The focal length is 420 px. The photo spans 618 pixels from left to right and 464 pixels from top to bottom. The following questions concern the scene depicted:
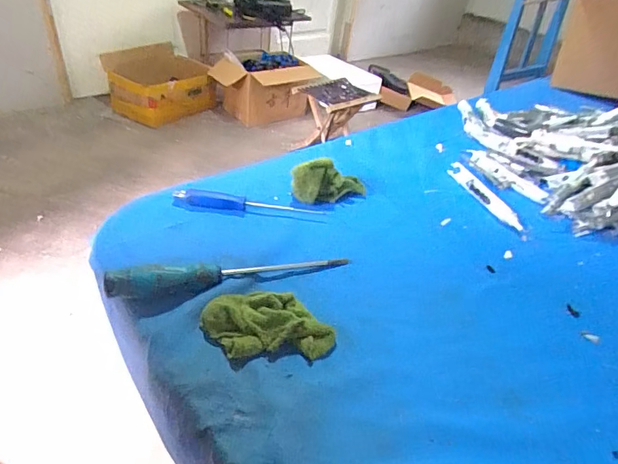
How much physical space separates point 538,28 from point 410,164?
1.207 m

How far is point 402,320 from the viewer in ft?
1.410

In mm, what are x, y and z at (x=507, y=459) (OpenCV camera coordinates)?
(152, 174, 323)

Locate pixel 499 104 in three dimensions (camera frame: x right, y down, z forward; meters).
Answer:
(0.514, -0.344, 1.140)

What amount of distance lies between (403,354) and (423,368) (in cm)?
2.1

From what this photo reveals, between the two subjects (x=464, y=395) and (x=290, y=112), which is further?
(x=290, y=112)

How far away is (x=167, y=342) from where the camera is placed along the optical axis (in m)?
0.377

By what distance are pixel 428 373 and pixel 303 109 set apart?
1.895m

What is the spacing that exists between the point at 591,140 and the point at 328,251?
0.470 metres

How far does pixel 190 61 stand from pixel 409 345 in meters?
2.258

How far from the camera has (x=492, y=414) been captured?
0.353 metres

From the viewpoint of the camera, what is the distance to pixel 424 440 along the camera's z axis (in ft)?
1.096

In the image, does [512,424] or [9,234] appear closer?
[512,424]

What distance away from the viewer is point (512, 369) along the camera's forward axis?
39.5cm

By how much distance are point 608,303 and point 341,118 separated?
153.8 cm

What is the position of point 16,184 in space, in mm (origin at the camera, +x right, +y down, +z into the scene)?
(-1122, -182, 1617)

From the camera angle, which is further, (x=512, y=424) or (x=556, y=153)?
(x=556, y=153)

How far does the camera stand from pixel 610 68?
119.0cm

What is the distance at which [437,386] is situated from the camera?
374 millimetres

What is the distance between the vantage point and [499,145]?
71.8cm

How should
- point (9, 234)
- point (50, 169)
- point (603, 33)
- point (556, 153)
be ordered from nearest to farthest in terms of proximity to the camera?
point (556, 153) < point (603, 33) < point (9, 234) < point (50, 169)

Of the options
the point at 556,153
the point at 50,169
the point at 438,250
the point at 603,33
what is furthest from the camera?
the point at 50,169

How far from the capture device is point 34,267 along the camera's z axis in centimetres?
132.2
